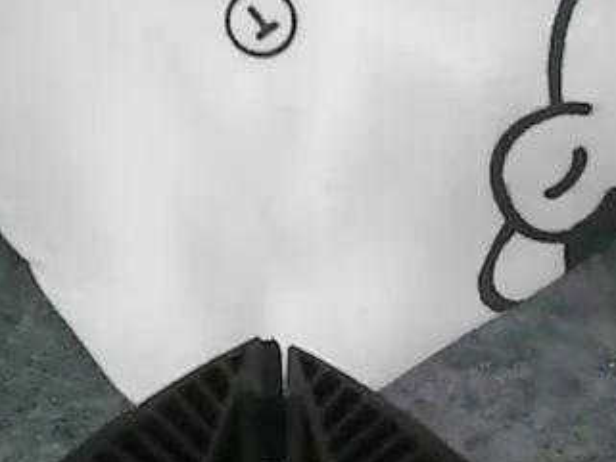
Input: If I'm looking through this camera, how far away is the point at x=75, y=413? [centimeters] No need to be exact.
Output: 22 cm
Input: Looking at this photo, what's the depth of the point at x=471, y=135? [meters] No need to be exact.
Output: 0.16 m
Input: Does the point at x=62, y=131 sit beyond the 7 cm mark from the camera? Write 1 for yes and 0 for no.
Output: 1
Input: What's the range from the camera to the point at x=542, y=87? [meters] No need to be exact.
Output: 0.16 m
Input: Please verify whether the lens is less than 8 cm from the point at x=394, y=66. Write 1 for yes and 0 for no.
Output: 0
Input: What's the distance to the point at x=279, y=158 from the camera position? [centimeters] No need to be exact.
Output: 16 cm
